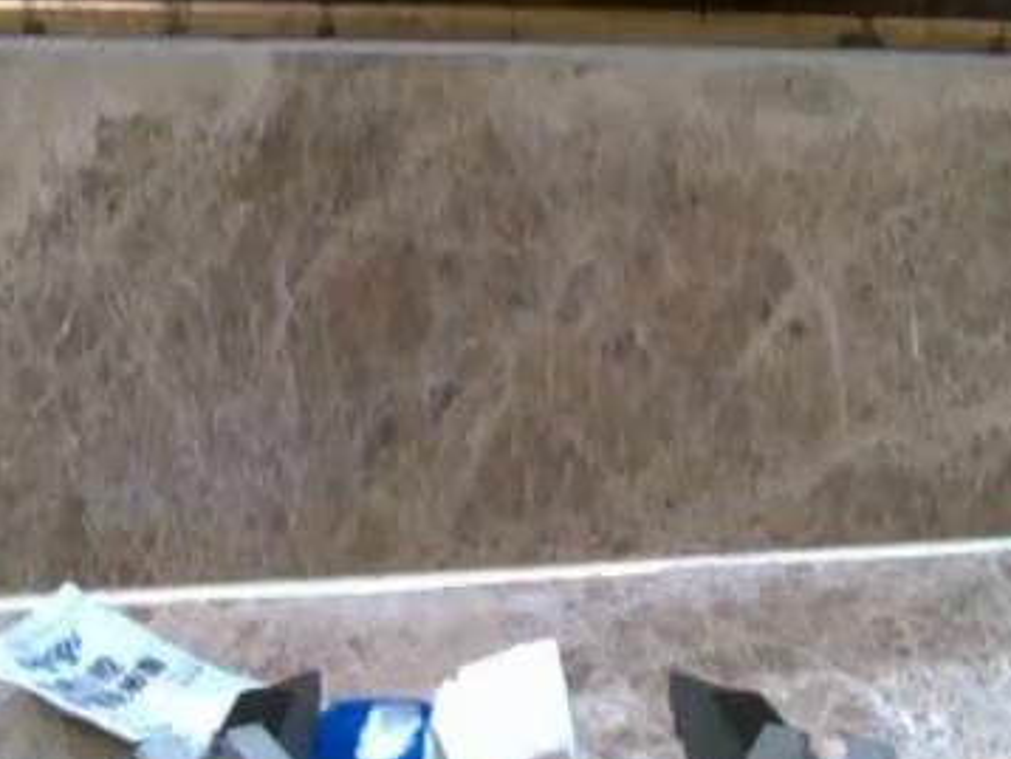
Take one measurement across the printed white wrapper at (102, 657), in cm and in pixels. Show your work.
Real span ≈ 2.8 cm
Edge pixels: (74, 714), (123, 616)
Span in pixels = √((123 − 74)² + (714 − 616)²) = 110 px
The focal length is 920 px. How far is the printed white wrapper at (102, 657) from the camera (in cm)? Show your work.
Distance = focal length × real span / span in pixels = 920 × 2.8 / 110 = 23.4 cm
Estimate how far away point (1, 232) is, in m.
0.244
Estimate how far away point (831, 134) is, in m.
0.267
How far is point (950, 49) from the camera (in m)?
0.265
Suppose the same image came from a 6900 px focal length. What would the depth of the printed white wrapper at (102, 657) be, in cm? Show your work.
Distance = focal length × real span / span in pixels = 6900 × 2.8 / 110 = 175.6 cm
